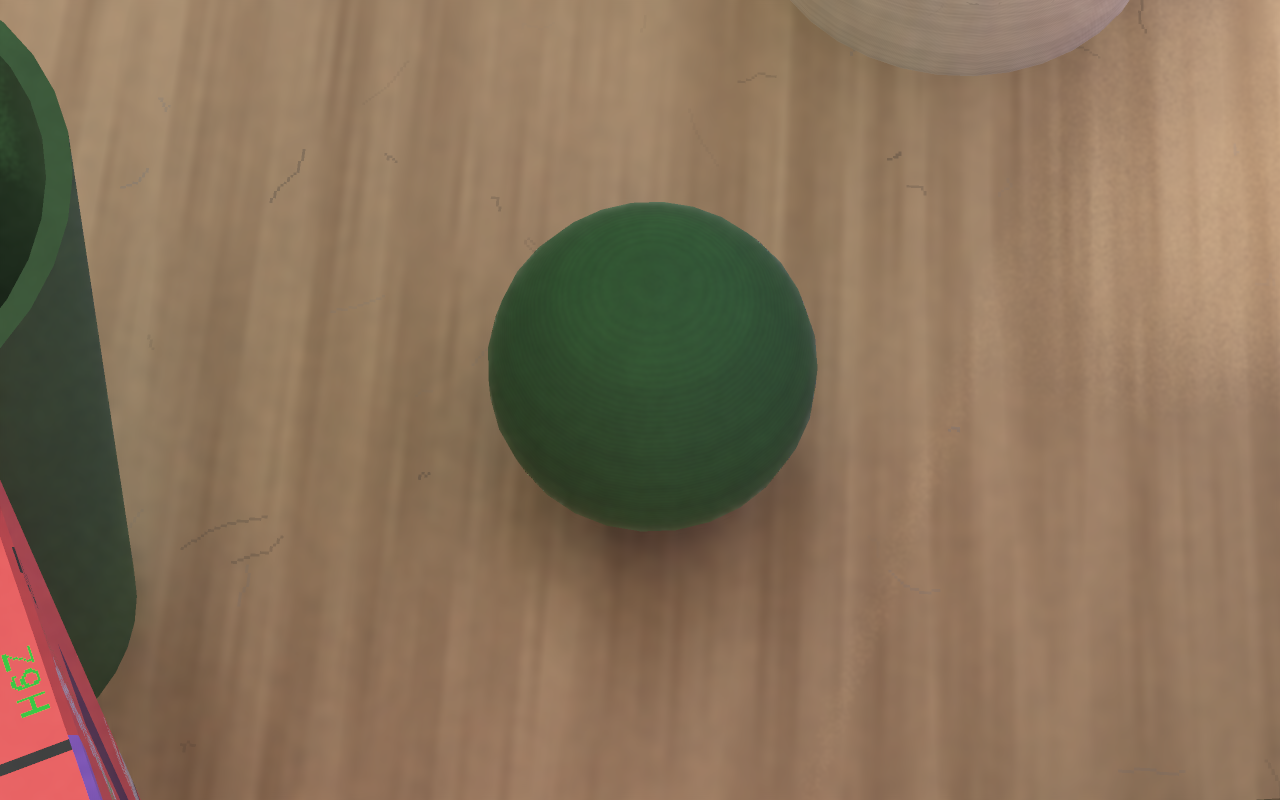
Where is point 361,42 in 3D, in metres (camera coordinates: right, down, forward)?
(-0.046, -0.059, 0.466)

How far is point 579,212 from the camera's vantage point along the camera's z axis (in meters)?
0.45

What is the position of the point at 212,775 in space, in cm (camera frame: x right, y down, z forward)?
(-6.1, 5.4, 40.5)

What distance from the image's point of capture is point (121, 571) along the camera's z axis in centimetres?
39.7

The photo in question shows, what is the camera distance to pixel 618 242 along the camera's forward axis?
394 millimetres

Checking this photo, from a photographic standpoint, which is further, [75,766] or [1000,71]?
[1000,71]

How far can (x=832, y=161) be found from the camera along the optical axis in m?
0.46

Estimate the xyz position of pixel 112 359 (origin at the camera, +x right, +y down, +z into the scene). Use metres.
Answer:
(-0.082, -0.006, 0.438)

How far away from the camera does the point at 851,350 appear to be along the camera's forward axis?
0.44 m

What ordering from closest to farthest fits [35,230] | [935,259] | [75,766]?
[75,766], [35,230], [935,259]

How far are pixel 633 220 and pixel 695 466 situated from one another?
0.118ft

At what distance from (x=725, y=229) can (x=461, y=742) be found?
8.3 centimetres

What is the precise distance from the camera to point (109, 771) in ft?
0.90

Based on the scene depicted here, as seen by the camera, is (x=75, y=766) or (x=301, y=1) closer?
(x=75, y=766)

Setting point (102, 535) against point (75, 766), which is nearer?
point (75, 766)

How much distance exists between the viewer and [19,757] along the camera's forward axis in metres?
0.23

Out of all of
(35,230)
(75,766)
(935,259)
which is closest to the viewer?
(75,766)

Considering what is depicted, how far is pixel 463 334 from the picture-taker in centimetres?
44.0

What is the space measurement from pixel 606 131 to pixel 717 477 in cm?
8.5

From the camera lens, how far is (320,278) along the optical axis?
0.45 m

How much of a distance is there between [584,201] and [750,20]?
4.5 cm
